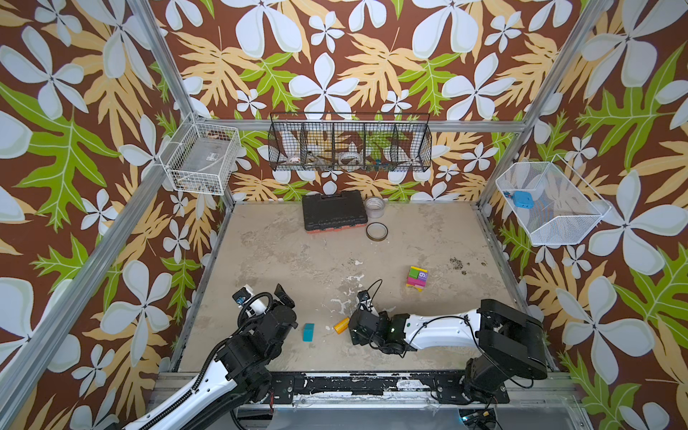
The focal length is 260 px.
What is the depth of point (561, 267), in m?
0.801
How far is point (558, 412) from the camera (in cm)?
74.1
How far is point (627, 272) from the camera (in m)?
0.604
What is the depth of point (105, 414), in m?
0.594
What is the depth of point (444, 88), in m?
0.863
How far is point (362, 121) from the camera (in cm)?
93.6
